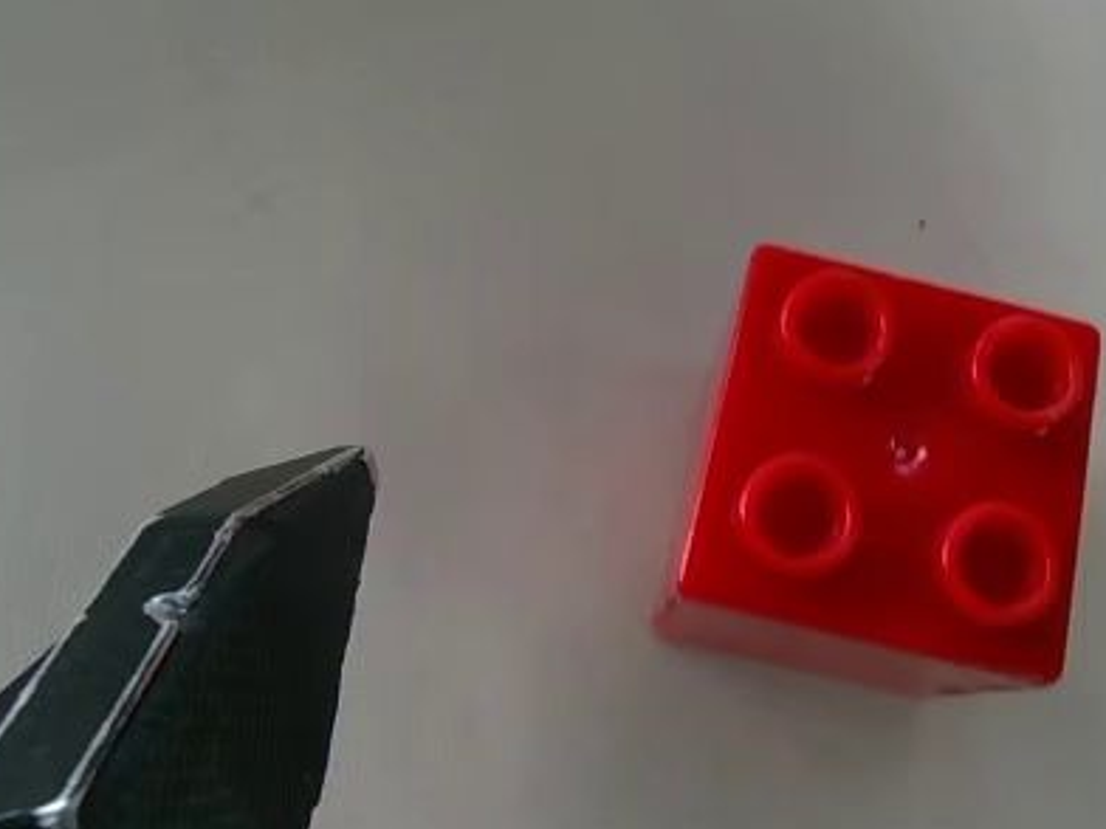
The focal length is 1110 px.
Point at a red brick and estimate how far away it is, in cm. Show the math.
Pixel: (887, 472)
Edges: (709, 439), (1080, 528)
Span in the image = √((1080 − 709)² + (528 − 439)²) = 382 px
True span ≈ 3.2 cm
Distance = focal length × true span / span in the image = 1110 × 3.2 / 382 = 9.3 cm
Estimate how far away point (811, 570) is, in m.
0.089
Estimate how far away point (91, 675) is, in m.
0.063
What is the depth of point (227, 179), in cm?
12.9
